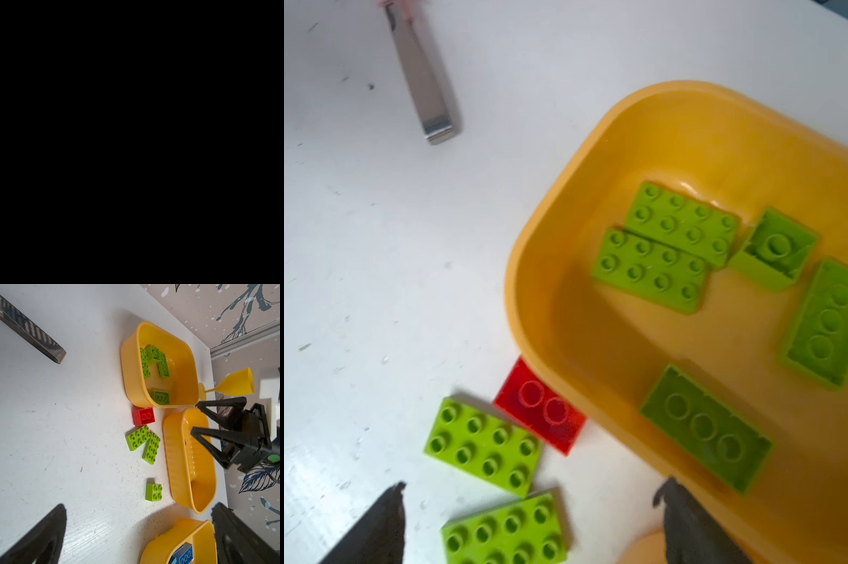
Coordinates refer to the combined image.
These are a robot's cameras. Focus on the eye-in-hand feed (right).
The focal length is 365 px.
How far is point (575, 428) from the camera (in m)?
0.19
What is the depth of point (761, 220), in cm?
20.9
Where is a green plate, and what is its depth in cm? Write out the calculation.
Pixel: (503, 544)
Endpoints: (446, 561), (561, 525)
Size in the image = √((561 − 446)² + (561 − 525)²) = 121 px
Physical size ≈ 6.4 cm
Distance from the camera = focal length × physical size / size in the image = 365 × 6.4 / 121 = 19.3 cm
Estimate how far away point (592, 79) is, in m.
0.27
